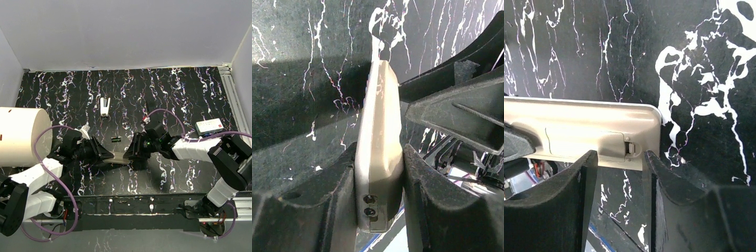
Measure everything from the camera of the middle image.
Planning a pinch grasp: is the remote at 378,144 narrower than the 50 millimeters finger gap? Format: JSON
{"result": true}
What is the depth value of the remote at 378,144 (mm)? Format: JSON
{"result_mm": 109}
